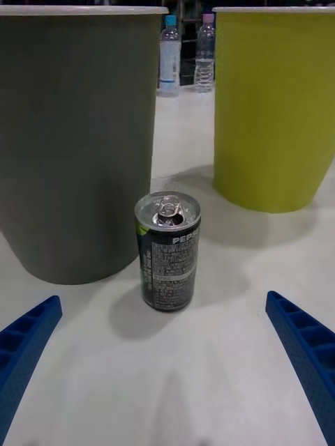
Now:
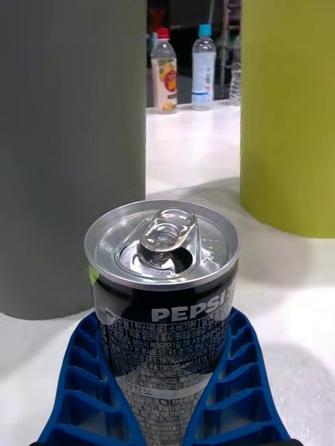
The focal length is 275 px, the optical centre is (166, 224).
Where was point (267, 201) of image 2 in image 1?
[235, 187]
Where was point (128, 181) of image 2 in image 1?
[144, 180]
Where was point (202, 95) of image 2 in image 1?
[169, 83]
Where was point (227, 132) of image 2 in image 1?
[196, 121]
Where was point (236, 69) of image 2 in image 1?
[199, 58]
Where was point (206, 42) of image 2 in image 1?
[172, 32]
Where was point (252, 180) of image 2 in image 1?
[224, 170]
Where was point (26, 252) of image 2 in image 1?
[78, 234]
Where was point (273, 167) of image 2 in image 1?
[240, 162]
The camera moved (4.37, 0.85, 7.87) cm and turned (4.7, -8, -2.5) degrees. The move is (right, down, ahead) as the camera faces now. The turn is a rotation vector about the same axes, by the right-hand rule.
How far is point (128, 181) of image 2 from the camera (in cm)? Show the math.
Match in image 1: (144, 180)
Lens distortion: small
With the camera's turn undone = (144, 180) rotated by (-4.7, 8, 2.5) degrees = (184, 203)
Parallax in x = 184 - 128 = 56 px
Pixels from centre = 184 - 166 = 18 px
Depth = (focal length * move right - pixels from centre * move ahead) / parallax = (275 * 4.37 - 18 * 7.87) / 56 = (1201.75 - 141.66) / 56 = 1060.09 / 56 = 18.9 cm
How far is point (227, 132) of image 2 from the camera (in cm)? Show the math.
Match in image 1: (196, 121)
Lens distortion: small
With the camera's turn undone = (196, 121) rotated by (-4.7, 8, 2.5) degrees = (238, 146)
Parallax in y = 146 - 132 = 14 px
Pixels from centre = 146 - 224 = -78 px
Depth = (focal length * move down - pixels from centre * move ahead) / parallax = (275 * 0.85 - (-78) * 7.87) / 14 = (233.75 - (-613.86)) / 14 = 847.61 / 14 = 60.5 cm
